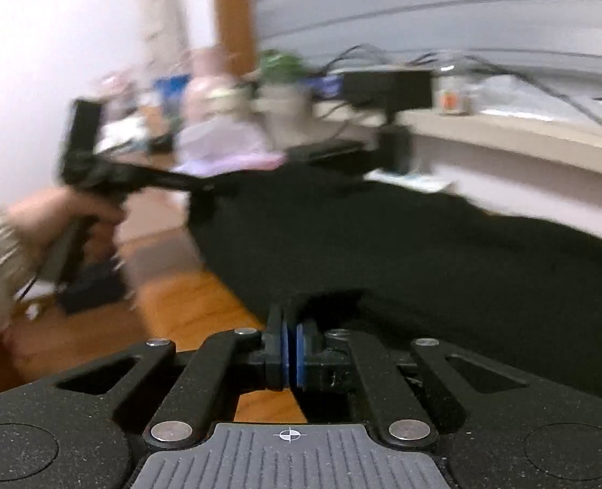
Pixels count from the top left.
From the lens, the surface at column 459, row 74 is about 46.1 centimetres away.
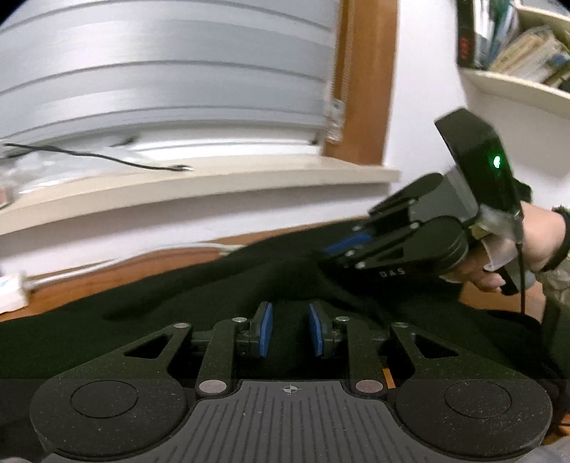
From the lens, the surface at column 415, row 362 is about 6.6 centimetres away.
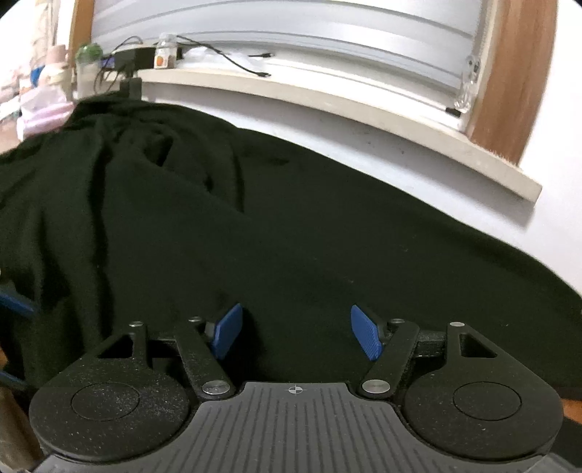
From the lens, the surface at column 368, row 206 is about 30.6 centimetres away.
